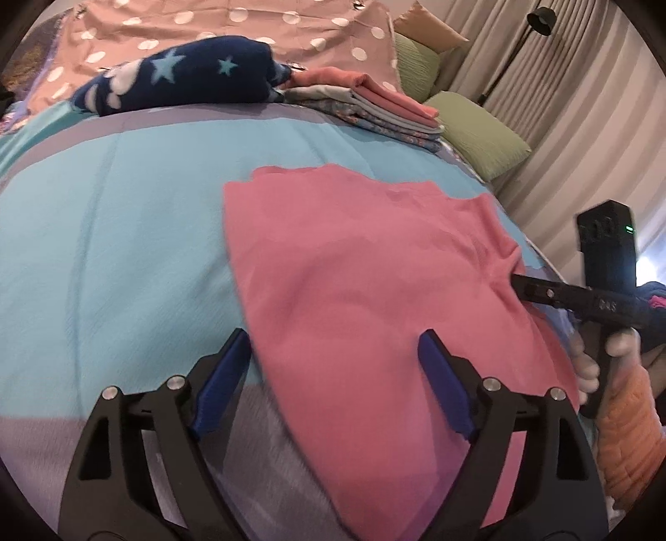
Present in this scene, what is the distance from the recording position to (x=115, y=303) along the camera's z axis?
89 mm

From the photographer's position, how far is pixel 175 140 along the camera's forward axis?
0.589 feet

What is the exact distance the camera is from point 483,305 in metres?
0.14

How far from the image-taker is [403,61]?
89.9 cm

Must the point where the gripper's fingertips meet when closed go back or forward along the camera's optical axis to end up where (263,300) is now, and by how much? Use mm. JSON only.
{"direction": "back", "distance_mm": 22}

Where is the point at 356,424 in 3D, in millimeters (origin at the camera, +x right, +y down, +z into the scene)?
(9, 61, 84)

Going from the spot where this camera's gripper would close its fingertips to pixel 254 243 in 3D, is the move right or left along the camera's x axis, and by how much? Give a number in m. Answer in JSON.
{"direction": "left", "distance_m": 0.040}

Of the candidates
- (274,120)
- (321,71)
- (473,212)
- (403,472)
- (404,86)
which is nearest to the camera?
(403,472)

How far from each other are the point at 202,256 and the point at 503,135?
1141mm

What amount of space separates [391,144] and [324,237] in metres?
0.25

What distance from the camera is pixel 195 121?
8.28 inches

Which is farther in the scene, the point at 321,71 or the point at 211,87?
the point at 321,71

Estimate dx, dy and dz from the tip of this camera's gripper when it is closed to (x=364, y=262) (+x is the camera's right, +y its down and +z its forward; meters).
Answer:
(0.017, -0.036, 0.002)

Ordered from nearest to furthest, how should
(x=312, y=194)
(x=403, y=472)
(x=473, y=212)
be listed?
(x=403, y=472) → (x=312, y=194) → (x=473, y=212)

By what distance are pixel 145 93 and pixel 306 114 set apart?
0.23m

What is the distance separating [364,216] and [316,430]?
12.7cm

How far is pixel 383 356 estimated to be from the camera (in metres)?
0.10

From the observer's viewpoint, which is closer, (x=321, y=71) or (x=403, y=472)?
(x=403, y=472)

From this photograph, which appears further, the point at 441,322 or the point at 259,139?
the point at 259,139

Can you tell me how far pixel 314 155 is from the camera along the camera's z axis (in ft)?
0.73

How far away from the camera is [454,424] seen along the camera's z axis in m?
0.07

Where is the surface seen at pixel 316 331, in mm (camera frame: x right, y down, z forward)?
(-7, 28, 104)

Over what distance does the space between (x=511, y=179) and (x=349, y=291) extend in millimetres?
1297

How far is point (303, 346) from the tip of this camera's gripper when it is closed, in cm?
3.3

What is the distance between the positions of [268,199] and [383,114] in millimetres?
258

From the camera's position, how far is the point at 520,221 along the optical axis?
100.7 centimetres

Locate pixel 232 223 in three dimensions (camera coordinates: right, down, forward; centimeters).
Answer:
(-5.6, -2.2, 13.3)
